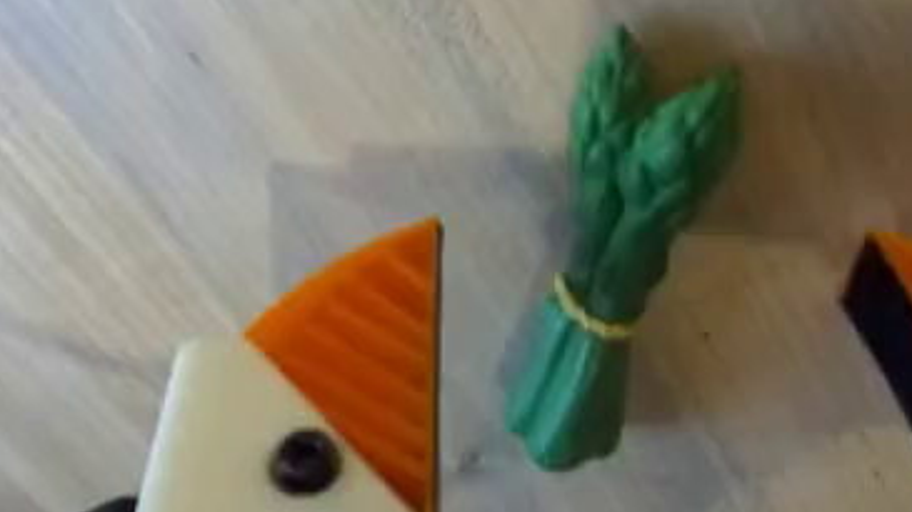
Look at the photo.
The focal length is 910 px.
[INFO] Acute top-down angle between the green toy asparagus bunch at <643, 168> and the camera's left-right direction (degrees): 77
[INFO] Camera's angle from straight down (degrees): 22
